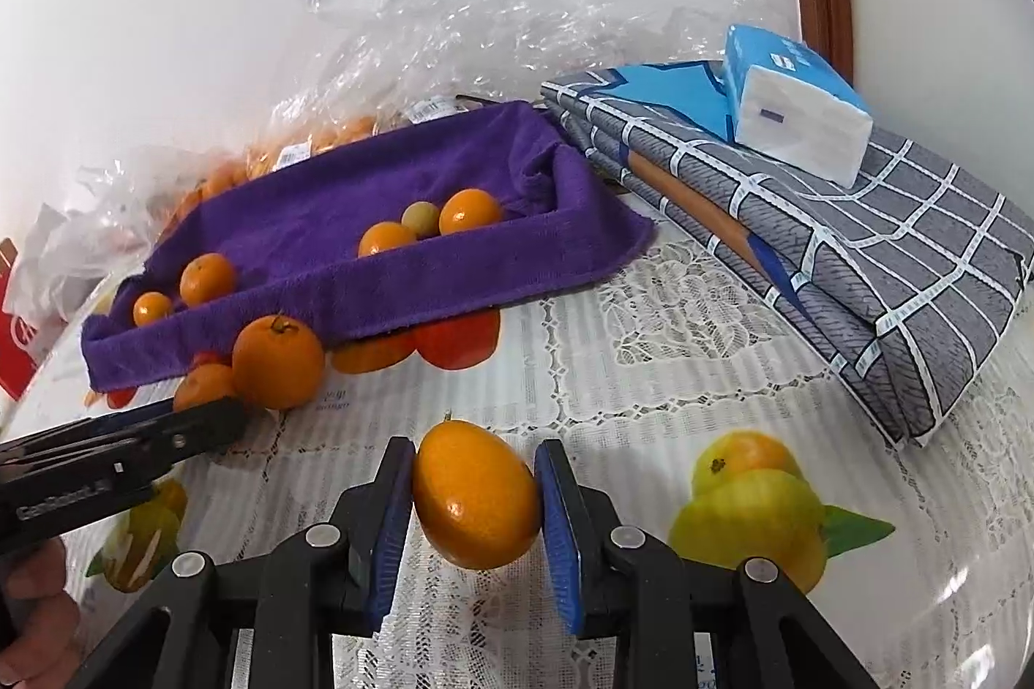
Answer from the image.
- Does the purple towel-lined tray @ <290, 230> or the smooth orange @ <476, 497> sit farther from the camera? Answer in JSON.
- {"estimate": "purple towel-lined tray"}
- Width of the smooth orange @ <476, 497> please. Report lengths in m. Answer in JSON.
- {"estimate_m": 0.029}
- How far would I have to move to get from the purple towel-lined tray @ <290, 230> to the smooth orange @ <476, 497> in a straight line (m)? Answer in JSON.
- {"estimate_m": 0.297}
